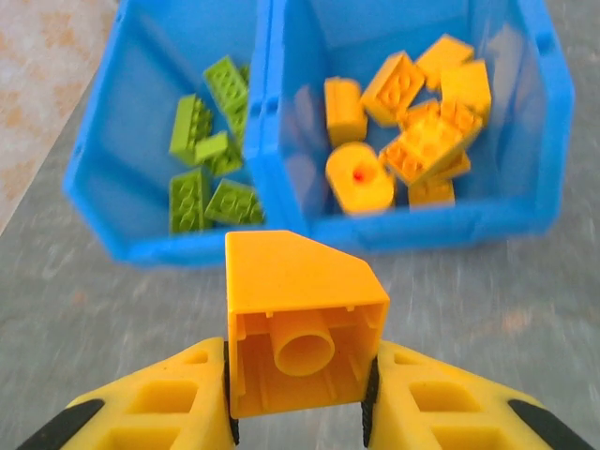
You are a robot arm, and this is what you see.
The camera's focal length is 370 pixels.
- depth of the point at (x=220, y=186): 317 millimeters
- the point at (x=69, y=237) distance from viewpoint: 397 millimeters
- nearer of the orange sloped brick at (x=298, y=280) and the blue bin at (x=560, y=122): the orange sloped brick
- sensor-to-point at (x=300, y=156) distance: 238 millimeters
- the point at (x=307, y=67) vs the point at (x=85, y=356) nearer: the point at (x=307, y=67)
